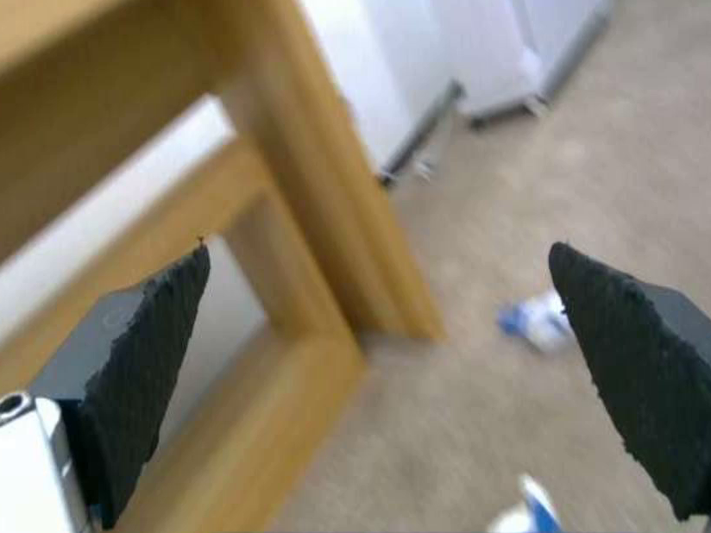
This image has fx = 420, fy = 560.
Checking: how far is the point at [194, 406] from the point at [611, 252]? Use cm. Answer: 105.7
what is distance between the point at [44, 335] and the point at [20, 38]
Use cm. Answer: 30.7
Does the point at [44, 335] lie beyond 100 centimeters of the camera? Answer: No.
Depth-wise, which is further back, the point at [611, 252] or the point at [12, 30]? Answer: point at [611, 252]
What's the z-distance of the point at [194, 406] from the camera? Use cm. Answer: 116.8
